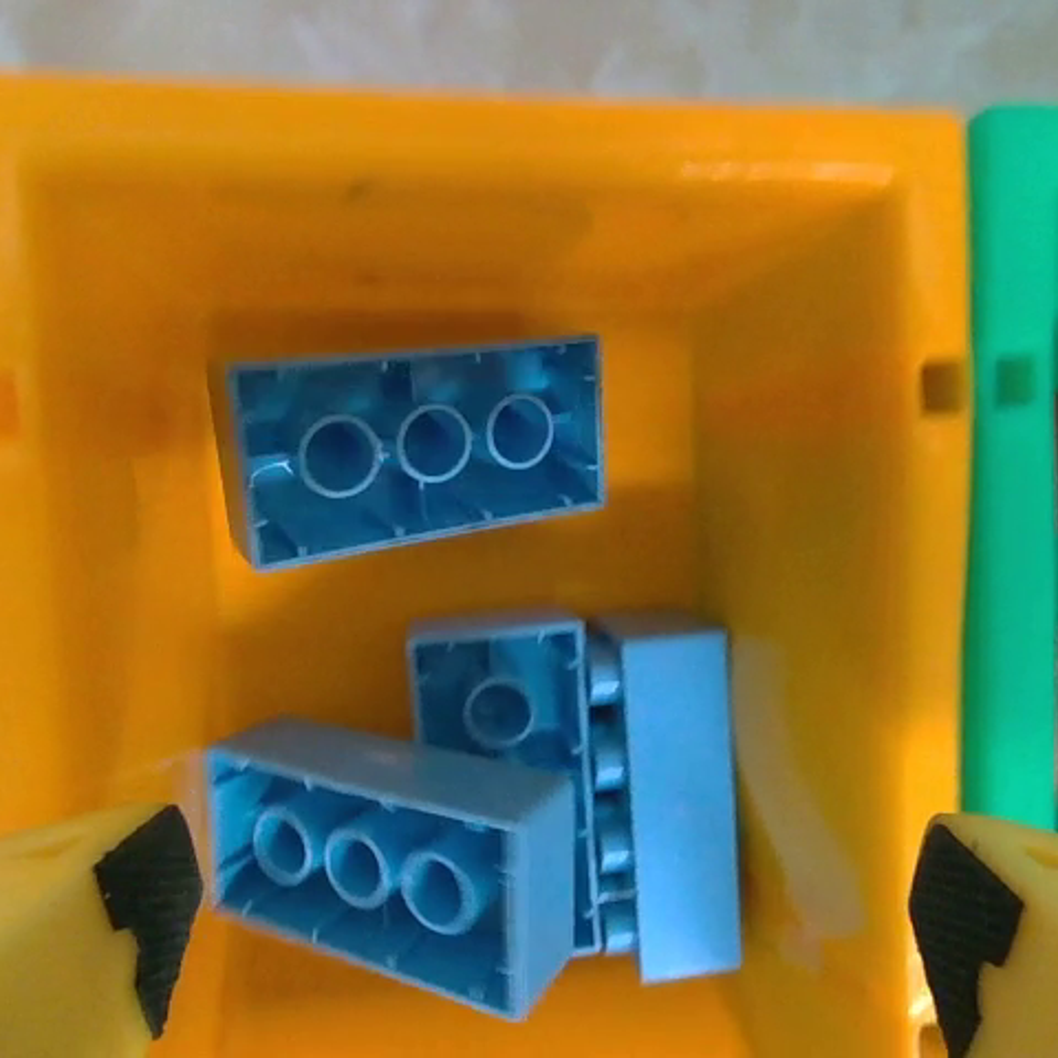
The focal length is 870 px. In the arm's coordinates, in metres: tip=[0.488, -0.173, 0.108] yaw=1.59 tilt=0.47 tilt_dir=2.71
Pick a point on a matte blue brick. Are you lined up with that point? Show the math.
Matte blue brick: pixel (411, 860)
Spot straight below the gripper: (477, 714)
Gap right in the image ≈ -0.013 m
Gap up in the image ≈ -0.016 m
Image right, in the arm's axes = (cos(yaw), sin(yaw)) = (cos(1.59), sin(1.59)) = (-0.019, 1.000)
Image up, in the arm's axes = (-sin(yaw), cos(yaw)) = (-1.000, -0.019)
Move = gap right × image right + gap up × image up = -0.013 × (-0.019, 1.000) + (-0.016) × (-1.000, -0.019) = (0.016, -0.013) m
Target = tip + move = (0.488, -0.173) + (0.016, -0.013) = (0.504, -0.186) m
Length of the move = √(0.016² + (-0.013)²) = 0.021 m
Lined up (within 0.02 m)? 0.021 ≥ 0.02, so no
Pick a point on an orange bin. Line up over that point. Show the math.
Orange bin: pixel (763, 263)
Spot straight below the gripper: (477, 714)
Gap right in the image ≈ 0.042 m
Gap up in the image ≈ 0.075 m
Image right, in the arm's axes = (cos(yaw), sin(yaw)) = (cos(1.59), sin(1.59)) = (-0.019, 1.000)
Image up, in the arm's axes = (-sin(yaw), cos(yaw)) = (-1.000, -0.019)
Move = gap right × image right + gap up × image up = 0.042 × (-0.019, 1.000) + 0.075 × (-1.000, -0.019) = (-0.076, 0.041) m
Target = tip + move = (0.488, -0.173) + (-0.076, 0.041) = (0.412, -0.132) m
Length of the move = √((-0.076)² + 0.041²) = 0.086 m
Lined up before moving (within 0.02 m)? 0.086 ≥ 0.02, so no
